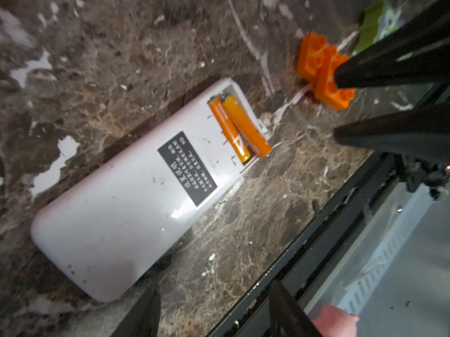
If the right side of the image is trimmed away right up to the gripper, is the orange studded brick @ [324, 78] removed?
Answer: yes
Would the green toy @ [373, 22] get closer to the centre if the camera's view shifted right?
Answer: yes
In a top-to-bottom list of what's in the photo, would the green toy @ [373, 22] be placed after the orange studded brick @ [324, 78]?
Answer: no
